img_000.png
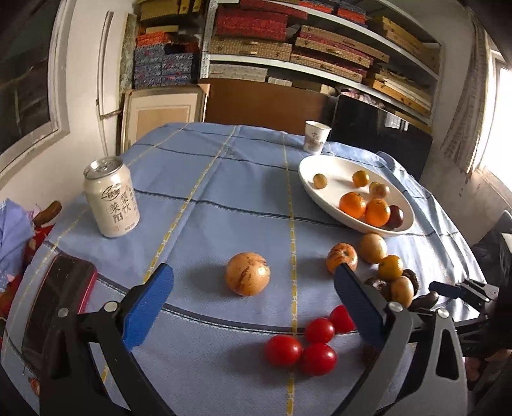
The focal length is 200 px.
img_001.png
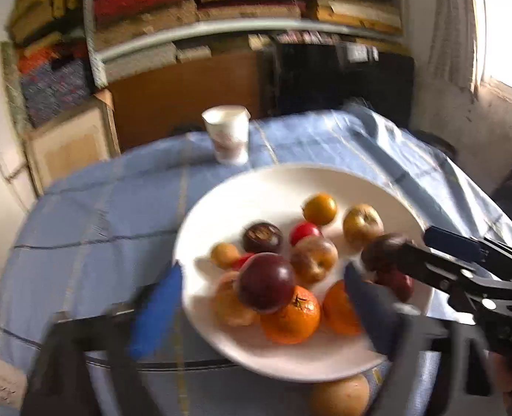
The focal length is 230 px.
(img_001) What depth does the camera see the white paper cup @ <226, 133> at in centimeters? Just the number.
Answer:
34.3
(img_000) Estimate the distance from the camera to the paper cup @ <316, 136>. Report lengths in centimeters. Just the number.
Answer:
49.4
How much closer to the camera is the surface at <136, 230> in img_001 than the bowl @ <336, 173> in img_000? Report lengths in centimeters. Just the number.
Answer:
14.5
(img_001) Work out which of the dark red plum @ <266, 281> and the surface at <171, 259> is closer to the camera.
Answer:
dark red plum @ <266, 281>
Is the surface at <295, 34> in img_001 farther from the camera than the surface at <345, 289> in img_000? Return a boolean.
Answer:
true
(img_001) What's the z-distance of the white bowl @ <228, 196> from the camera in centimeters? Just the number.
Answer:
26.9
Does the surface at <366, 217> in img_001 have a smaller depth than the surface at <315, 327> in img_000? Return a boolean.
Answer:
false
